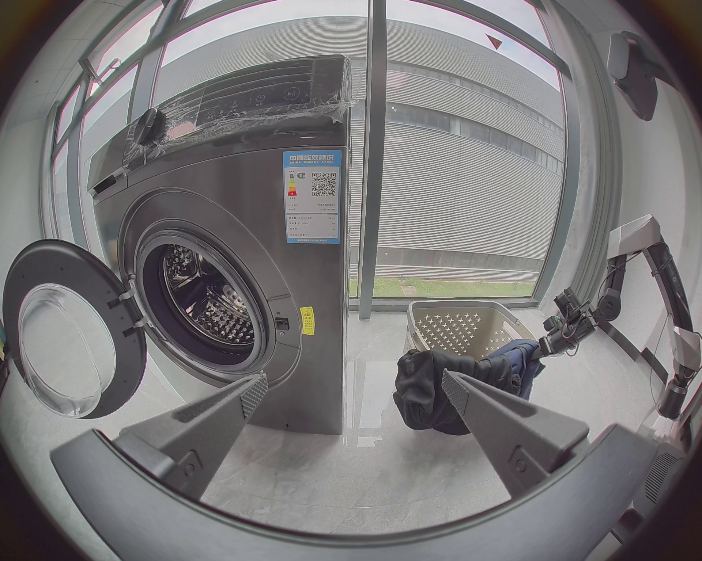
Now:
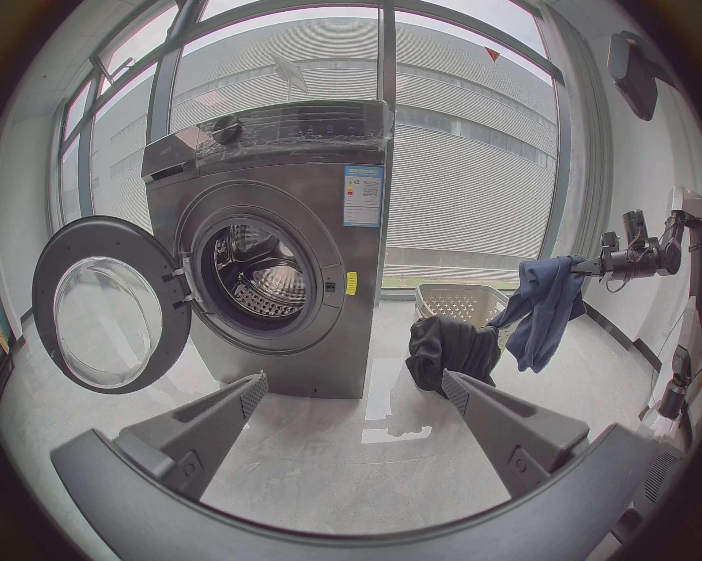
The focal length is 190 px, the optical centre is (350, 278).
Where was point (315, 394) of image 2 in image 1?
[289, 427]
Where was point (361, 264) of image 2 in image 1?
[319, 297]
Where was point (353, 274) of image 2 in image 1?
[308, 310]
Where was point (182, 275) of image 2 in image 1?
[130, 299]
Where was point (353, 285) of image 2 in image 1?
[310, 323]
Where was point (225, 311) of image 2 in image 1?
[177, 339]
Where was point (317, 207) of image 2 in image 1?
[250, 217]
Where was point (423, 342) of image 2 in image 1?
[412, 384]
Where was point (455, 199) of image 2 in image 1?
[456, 199]
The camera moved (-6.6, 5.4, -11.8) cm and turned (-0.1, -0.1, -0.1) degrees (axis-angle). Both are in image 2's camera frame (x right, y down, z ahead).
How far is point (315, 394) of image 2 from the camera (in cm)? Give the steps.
In image 1: (289, 427)
Lens distortion: too large to triangulate
Depth: about 59.1 cm
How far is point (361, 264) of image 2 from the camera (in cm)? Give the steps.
In image 1: (319, 297)
Lens distortion: small
With the camera's turn undone = (319, 297) rotated by (0.1, 0.1, 0.1) degrees = (319, 297)
Parallax in x = 319 - 361 = -42 px
Pixels from centre = 319 - 350 = -31 px
Depth = (focal length * move right - pixels from centre * move ahead) / parallax = (190 * (-6.6) - (-31) * (-11.8)) / (-42) = (-1254 - 365.8) / (-42) = -1619.8 / (-42) = 38.6 cm
